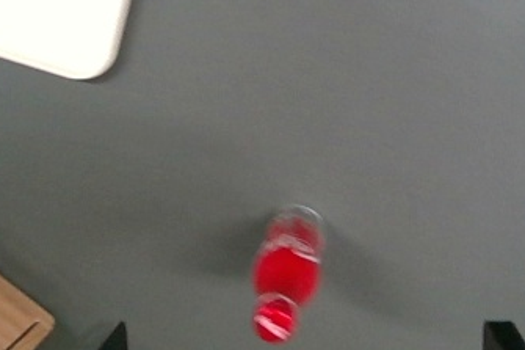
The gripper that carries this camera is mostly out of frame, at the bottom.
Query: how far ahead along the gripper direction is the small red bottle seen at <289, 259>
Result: about 0.314 m
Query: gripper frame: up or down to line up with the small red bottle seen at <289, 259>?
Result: down
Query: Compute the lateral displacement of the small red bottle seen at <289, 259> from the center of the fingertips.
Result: 0.029 m to the left
